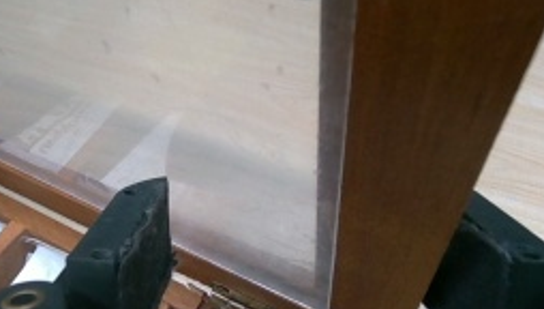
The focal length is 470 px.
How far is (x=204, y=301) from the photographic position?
13.7 cm

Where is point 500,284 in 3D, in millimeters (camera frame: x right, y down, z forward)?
(35, 20, 72)

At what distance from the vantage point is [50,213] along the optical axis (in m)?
0.165

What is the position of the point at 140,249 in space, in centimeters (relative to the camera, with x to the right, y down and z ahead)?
(-2.2, 1.6, 7.6)

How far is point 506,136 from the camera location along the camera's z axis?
25.0cm

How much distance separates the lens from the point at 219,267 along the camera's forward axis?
0.457ft

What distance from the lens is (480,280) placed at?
7.6cm

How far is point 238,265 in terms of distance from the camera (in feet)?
0.448

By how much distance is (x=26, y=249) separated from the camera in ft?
0.519

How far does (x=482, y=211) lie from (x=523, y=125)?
0.647 ft

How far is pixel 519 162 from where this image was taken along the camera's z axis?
238 millimetres

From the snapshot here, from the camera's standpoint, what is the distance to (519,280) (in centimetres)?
7.0

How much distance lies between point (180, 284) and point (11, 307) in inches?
3.26

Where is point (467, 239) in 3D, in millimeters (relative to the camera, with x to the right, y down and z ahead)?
(33, 14, 80)
